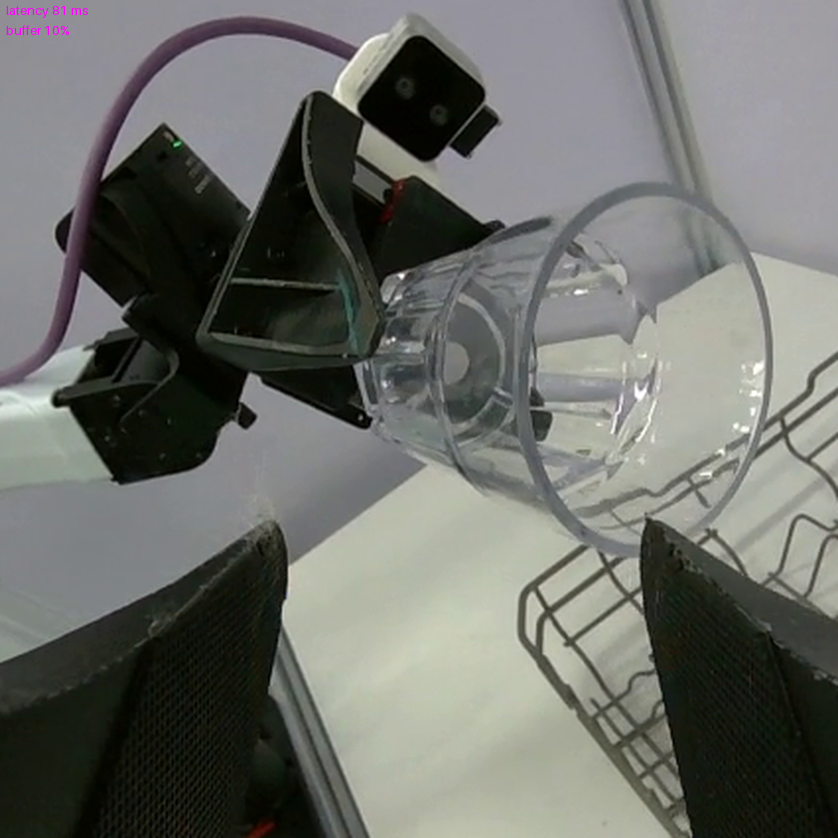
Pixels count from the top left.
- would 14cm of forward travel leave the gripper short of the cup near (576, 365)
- no
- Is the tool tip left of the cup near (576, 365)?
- yes
